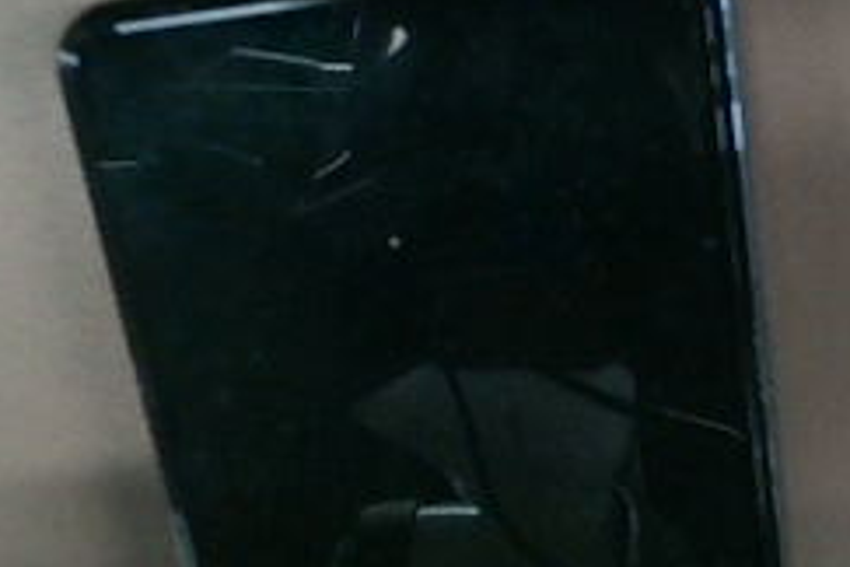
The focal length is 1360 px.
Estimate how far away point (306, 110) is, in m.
0.137
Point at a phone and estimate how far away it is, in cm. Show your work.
Position in the image: (425, 197)
Edges: (176, 528), (771, 465)
Size in pixels = √((771 − 176)² + (528 − 465)²) = 598 px
Physical size ≈ 6.7 cm
Distance from the camera = focal length × physical size / size in pixels = 1360 × 6.7 / 598 = 15.2 cm
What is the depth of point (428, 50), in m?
0.135
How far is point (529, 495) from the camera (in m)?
0.149
